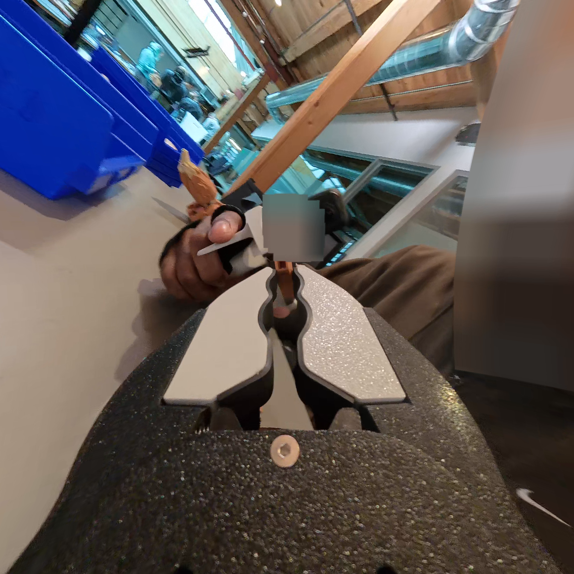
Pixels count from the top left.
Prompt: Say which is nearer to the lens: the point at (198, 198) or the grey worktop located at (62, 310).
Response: the grey worktop located at (62, 310)

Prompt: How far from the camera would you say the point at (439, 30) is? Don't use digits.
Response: one hundred seventy-three centimetres

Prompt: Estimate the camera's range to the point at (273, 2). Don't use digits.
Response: four hundred twelve centimetres

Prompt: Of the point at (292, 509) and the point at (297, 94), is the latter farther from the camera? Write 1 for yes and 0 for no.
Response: 1

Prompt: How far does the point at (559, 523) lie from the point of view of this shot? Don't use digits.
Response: seventeen centimetres

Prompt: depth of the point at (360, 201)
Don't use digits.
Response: four hundred centimetres

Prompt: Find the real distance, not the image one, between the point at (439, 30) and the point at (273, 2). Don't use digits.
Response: four hundred nine centimetres

